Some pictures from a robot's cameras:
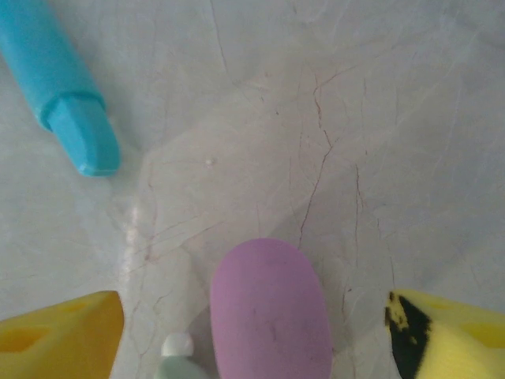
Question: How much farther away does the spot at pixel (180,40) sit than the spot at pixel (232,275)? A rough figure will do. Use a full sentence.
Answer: The spot at pixel (180,40) is farther from the camera than the spot at pixel (232,275) by 2 inches.

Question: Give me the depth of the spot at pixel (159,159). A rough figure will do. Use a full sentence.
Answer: From where the picture was taken, the spot at pixel (159,159) is about 6 inches away.

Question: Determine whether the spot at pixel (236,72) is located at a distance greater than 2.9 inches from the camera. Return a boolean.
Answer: true

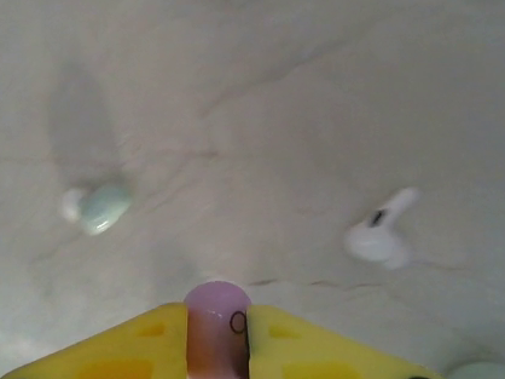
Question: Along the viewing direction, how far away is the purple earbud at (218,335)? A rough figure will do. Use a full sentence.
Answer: From the lens, the purple earbud at (218,335) is about 3 inches away.

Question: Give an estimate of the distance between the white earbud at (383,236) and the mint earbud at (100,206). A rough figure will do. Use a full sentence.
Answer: The white earbud at (383,236) and the mint earbud at (100,206) are 4 inches apart.

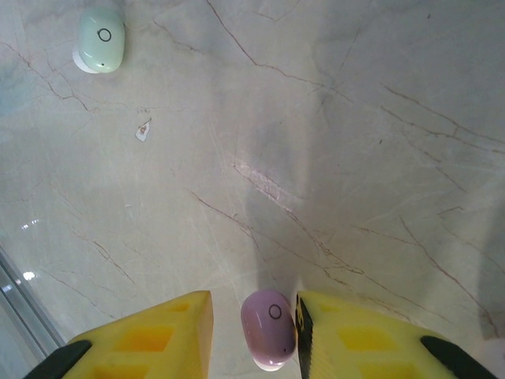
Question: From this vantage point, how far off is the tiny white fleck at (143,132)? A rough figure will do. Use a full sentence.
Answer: The camera's distance to the tiny white fleck at (143,132) comes out to 5 inches.

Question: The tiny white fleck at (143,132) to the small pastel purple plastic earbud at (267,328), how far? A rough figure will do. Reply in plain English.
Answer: Straight-line distance, the tiny white fleck at (143,132) to the small pastel purple plastic earbud at (267,328): 3 inches.

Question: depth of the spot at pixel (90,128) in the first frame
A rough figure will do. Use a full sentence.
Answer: Relative to the camera, the spot at pixel (90,128) in the first frame sits at a depth of 5 inches.

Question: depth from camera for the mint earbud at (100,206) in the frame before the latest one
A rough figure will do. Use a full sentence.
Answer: The camera's distance to the mint earbud at (100,206) in the frame before the latest one comes out to 7 inches.

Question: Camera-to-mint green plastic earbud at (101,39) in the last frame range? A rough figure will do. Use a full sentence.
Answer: The depth of the mint green plastic earbud at (101,39) in the last frame is 4 inches.

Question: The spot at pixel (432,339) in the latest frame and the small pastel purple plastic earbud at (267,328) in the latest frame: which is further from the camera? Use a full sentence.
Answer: Looking at the spot at pixel (432,339) in the latest frame and the small pastel purple plastic earbud at (267,328) in the latest frame, the one further back is the small pastel purple plastic earbud at (267,328) in the latest frame.

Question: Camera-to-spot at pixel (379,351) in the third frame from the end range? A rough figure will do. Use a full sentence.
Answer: Looking through the camera, the spot at pixel (379,351) in the third frame from the end is about 5 inches away.

